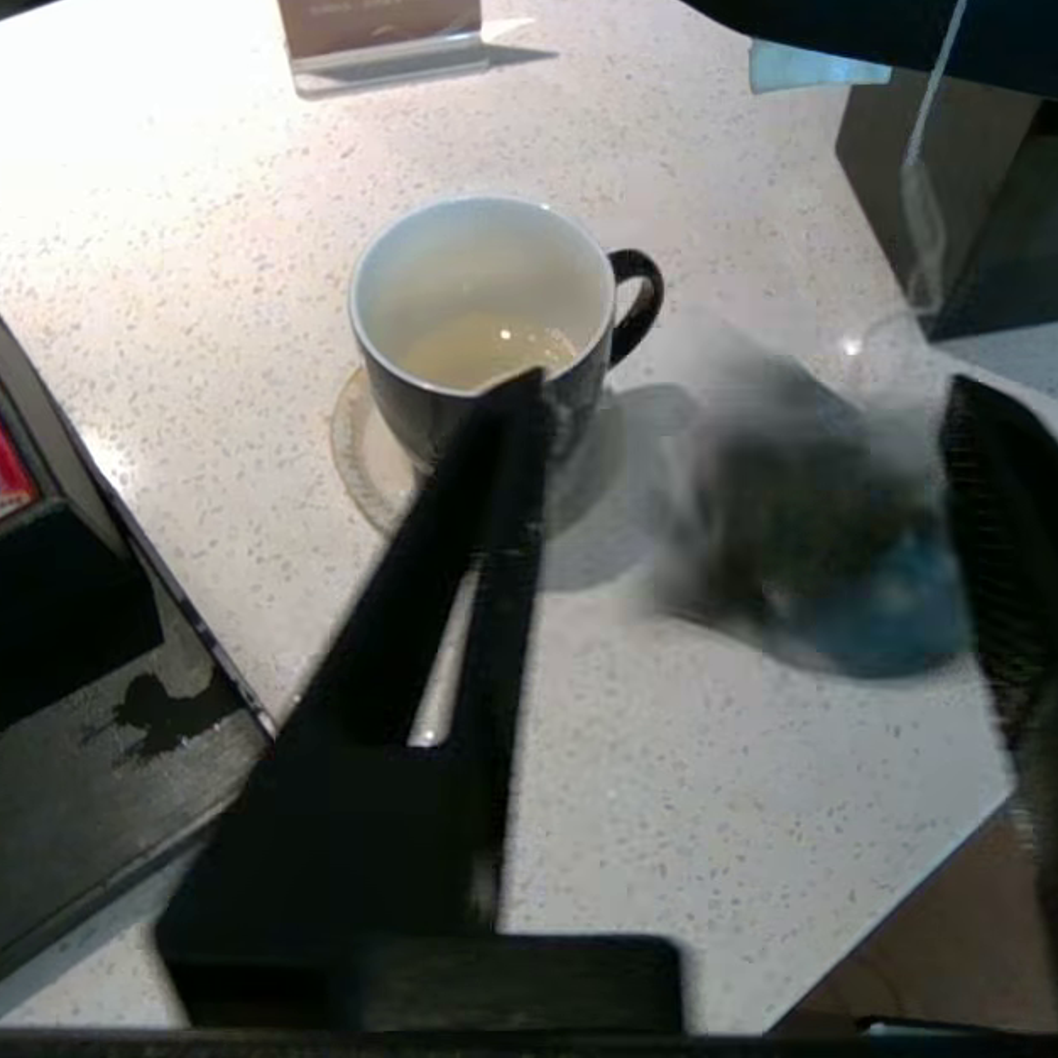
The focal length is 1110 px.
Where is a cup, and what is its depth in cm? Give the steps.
Position in the image: (485, 278)
Edge pixels: (353, 272), (599, 395)
Apparent size = √((599 − 353)² + (395 − 272)²) = 275 px
Actual size ≈ 9.5 cm
Depth = focal length × actual size / apparent size = 1110 × 9.5 / 275 = 38.3 cm
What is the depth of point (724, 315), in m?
0.51
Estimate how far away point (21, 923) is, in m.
0.35
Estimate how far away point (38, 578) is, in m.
0.36
